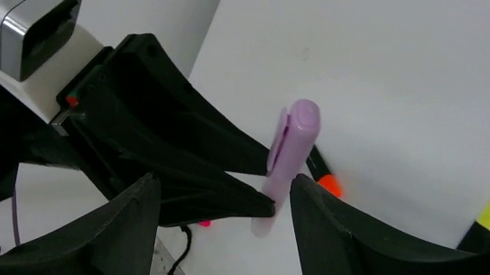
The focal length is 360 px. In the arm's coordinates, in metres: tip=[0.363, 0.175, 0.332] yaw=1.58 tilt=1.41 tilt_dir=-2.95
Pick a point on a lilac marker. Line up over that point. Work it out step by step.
Lilac marker: at (299, 126)
Spot straight below the gripper: (481, 249)
Offset right in the picture ~ 0.020 m (as if seen from straight overhead; perspective puts the point's pixel left of the landing spot)
Offset up in the picture ~ 0.026 m
Picture right, in the arm's axes = (cos(yaw), sin(yaw)) = (cos(1.58), sin(1.58)) = (-0.009, 1.000)
Picture up, in the arm's axes = (-sin(yaw), cos(yaw)) = (-1.000, -0.009)
Move = offset right * picture right + offset up * picture up = 0.020 * (-0.009, 1.000) + 0.026 * (-1.000, -0.009) = (-0.026, 0.020) m
New position = tip + move = (0.363, 0.175) + (-0.026, 0.020) = (0.337, 0.195) m
Distance to move = sqrt((-0.026)**2 + 0.020**2) = 0.033 m
Lined up before moving (within 0.02 m)? 0.033 >= 0.02, so no
